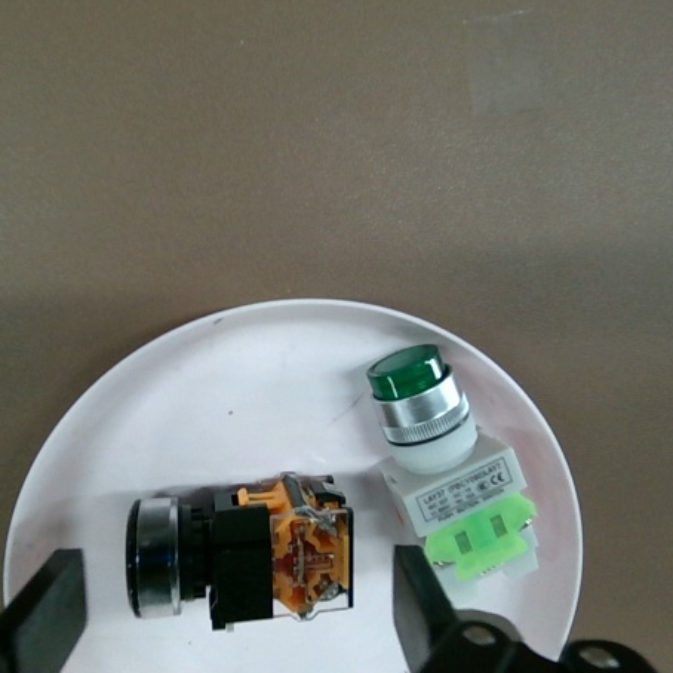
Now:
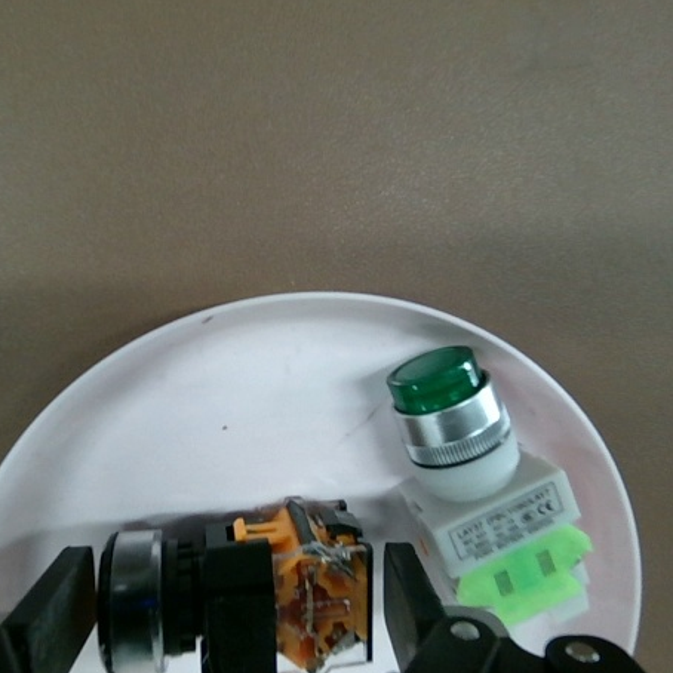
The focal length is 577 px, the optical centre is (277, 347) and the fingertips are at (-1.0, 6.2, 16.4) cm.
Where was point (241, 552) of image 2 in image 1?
[244, 515]
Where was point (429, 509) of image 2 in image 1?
[401, 481]
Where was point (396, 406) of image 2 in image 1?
[374, 394]
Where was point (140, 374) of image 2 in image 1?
[159, 367]
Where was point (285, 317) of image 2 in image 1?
[282, 320]
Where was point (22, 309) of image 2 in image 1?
[61, 311]
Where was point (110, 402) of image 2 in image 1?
[135, 390]
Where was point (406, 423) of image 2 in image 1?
[382, 408]
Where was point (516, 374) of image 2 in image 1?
[476, 368]
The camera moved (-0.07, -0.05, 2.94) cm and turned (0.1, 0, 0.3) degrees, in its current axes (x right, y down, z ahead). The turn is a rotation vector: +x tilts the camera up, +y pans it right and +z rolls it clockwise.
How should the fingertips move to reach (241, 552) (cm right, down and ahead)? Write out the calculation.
Same point in image 1: (244, 515)
Lens distortion: small
Without the rotation = (244, 515) rotated by (-0.1, 0, -0.3) degrees = (245, 516)
Disparity in y = 516 - 552 = -36 px
Pixels from centre = 516 - 347 = 169 px
Depth = (focal length * move down - pixels from centre * move ahead) / disparity = (577 * (-0.05) - 169 * 2.94) / (-36) = (-28.85 - 496.86) / (-36) = -525.71 / (-36) = 14.6 cm
Right of the camera = (x - centre x) * depth / focal length = (241 - 277) * 14.6 / 577 = -0.9 cm
Down from the camera = (y - centre y) * depth / focal length = (552 - 347) * 14.6 / 577 = 5.2 cm
Offset = (right, down, depth) - fingertips = (-0.9, 5.2, 14.6) - (-1.0, 6.2, 16.4) = (0.1, -1.0, -1.8) cm
Between the fingers? maybe
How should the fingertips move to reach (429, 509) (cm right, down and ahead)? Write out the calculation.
Same point in image 1: (401, 481)
Lens distortion: small
Without the rotation = (401, 481) rotated by (-0.1, 0, -0.3) degrees = (402, 481)
Disparity in y = 481 - 509 = -28 px
Pixels from centre = 481 - 347 = 134 px
Depth = (focal length * move down - pixels from centre * move ahead) / disparity = (577 * (-0.05) - 134 * 2.94) / (-28) = (-28.85 - 393.96) / (-28) = -422.81 / (-28) = 15.1 cm
Right of the camera = (x - centre x) * depth / focal length = (429 - 277) * 15.1 / 577 = 4.0 cm
Down from the camera = (y - centre y) * depth / focal length = (509 - 347) * 15.1 / 577 = 4.2 cm
Offset = (right, down, depth) - fingertips = (4.0, 4.2, 15.1) - (-1.0, 6.2, 16.4) = (5.0, -2.0, -1.3) cm
Between the fingers? no
